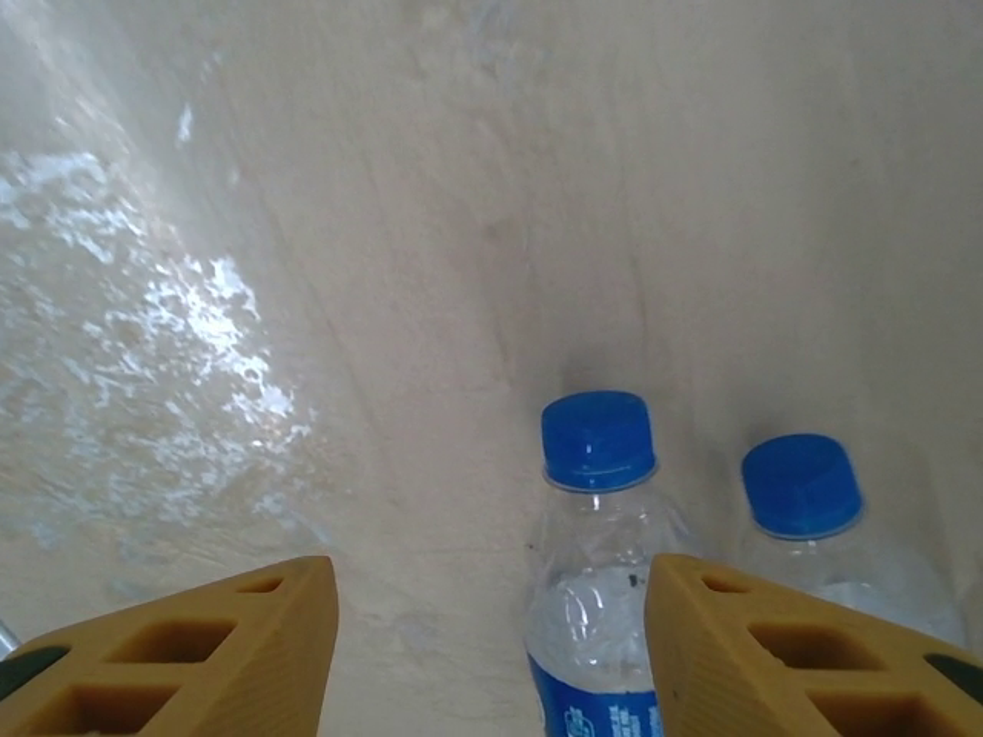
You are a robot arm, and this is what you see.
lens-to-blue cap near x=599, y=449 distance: 15.7 centimeters.
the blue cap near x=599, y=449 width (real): 2.9 centimeters.
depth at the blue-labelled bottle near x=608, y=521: 16.2 centimeters.
